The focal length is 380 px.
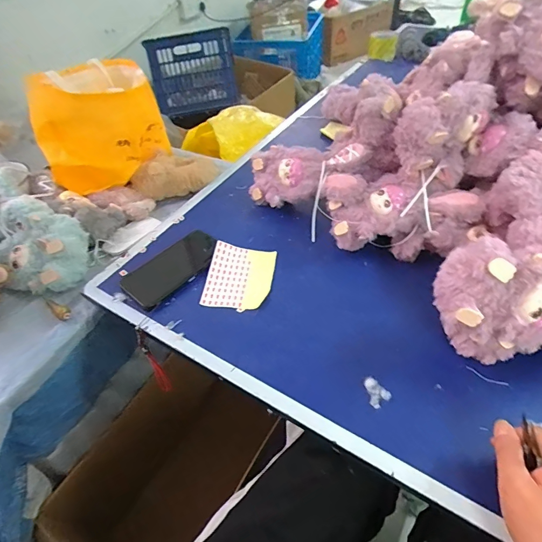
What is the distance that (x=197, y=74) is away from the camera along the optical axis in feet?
4.888

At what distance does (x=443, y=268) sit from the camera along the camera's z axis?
0.430 m

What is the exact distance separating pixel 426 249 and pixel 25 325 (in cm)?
61.7

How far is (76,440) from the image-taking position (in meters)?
0.636

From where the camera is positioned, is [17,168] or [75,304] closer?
[75,304]

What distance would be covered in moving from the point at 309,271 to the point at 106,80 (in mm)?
563

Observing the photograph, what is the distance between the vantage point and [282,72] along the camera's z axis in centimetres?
168.7

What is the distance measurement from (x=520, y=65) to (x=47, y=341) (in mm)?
774

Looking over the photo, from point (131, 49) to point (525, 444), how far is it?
1.644 metres

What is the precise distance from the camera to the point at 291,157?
65.3cm

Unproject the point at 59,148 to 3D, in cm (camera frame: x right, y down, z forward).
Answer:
(-37.5, -21.6, 67.5)

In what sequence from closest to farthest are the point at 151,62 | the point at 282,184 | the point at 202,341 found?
the point at 202,341 < the point at 282,184 < the point at 151,62

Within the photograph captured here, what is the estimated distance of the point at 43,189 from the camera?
702mm

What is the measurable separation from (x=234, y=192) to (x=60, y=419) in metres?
0.492

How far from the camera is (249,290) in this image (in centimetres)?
57.5

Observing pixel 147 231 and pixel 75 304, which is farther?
pixel 147 231

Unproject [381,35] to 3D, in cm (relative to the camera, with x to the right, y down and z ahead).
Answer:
(33.6, -71.8, 116.2)

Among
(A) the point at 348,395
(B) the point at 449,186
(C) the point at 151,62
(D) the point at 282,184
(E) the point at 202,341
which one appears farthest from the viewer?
(C) the point at 151,62

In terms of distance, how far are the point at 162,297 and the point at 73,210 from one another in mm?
246

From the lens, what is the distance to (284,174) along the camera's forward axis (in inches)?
25.71

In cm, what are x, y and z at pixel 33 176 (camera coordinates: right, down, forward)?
(-44.2, -17.5, 70.9)

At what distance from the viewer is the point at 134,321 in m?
0.543

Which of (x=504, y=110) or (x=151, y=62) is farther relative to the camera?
(x=151, y=62)
